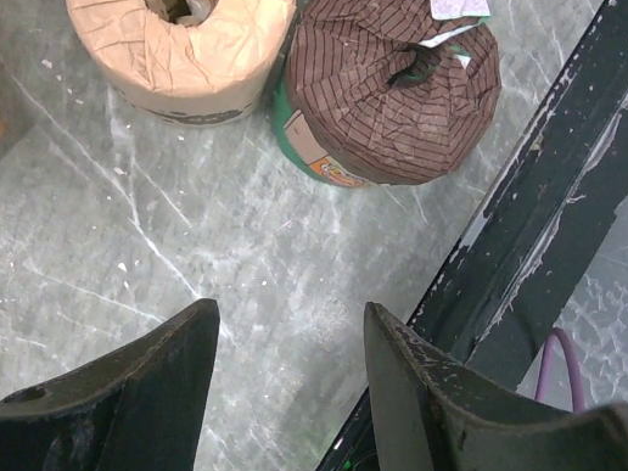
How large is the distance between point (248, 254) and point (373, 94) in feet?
0.53

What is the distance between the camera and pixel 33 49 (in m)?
0.32

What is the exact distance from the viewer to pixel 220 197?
35.1 cm

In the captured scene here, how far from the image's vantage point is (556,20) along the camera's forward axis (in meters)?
0.41

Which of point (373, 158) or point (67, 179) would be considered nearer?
point (373, 158)

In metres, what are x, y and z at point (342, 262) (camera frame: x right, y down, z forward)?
(0.022, 0.021, 0.374)

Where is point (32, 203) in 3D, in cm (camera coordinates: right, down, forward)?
(-19.3, -2.2, 32.2)

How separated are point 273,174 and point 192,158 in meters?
0.06

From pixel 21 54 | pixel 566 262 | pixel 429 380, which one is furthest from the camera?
pixel 566 262

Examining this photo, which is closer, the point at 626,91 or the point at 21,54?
the point at 21,54

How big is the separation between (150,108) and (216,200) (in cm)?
8.8

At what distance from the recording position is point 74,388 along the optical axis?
0.08 m

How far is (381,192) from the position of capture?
1.244 ft

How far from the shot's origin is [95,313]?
33.4 centimetres

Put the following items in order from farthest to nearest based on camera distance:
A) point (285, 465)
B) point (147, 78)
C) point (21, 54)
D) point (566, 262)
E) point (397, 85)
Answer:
point (566, 262)
point (285, 465)
point (21, 54)
point (397, 85)
point (147, 78)

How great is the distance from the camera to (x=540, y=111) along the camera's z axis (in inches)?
16.07

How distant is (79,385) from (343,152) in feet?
0.65

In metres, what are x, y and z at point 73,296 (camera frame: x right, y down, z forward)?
(-0.169, 0.043, 0.330)

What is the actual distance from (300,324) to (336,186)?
110 millimetres

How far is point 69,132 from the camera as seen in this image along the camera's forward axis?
12.84 inches

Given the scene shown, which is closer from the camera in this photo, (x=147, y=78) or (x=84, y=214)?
(x=147, y=78)

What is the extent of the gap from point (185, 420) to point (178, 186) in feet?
0.83

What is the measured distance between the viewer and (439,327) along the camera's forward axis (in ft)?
1.29
